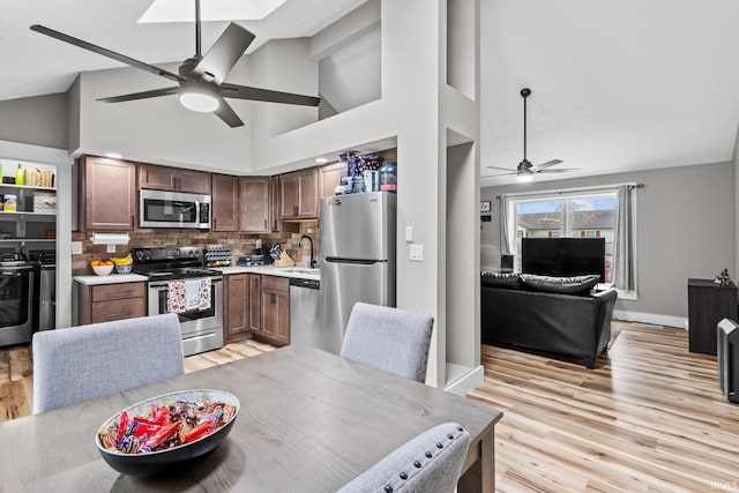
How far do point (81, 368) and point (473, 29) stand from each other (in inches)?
134

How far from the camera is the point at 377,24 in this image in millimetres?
3570

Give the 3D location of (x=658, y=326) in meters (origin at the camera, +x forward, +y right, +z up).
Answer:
(5.29, 4.07, -1.12)

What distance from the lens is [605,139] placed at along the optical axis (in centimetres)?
479

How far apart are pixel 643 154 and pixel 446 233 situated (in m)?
3.82

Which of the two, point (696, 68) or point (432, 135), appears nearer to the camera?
point (432, 135)

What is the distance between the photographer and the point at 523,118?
4684mm

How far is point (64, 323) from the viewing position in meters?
3.77

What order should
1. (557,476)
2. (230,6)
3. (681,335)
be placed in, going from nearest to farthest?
1. (557,476)
2. (230,6)
3. (681,335)

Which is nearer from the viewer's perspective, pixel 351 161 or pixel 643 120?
pixel 351 161

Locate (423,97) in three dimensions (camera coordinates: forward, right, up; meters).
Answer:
(2.73, 0.39, 1.08)

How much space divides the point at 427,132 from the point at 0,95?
396 centimetres

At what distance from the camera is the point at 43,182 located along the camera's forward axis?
4.38 m

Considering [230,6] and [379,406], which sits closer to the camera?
[379,406]

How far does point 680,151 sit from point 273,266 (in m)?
5.44

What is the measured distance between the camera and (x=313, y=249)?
185 inches

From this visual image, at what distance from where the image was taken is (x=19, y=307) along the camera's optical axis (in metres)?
4.20

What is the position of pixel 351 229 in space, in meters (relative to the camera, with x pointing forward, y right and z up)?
(3.12, -0.15, 0.14)

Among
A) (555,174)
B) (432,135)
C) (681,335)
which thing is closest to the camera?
(432,135)

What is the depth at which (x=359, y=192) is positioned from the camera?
3279mm

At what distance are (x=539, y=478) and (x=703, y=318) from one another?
3.29 m

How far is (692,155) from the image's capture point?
15.9 ft

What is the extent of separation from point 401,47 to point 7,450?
3.05 metres
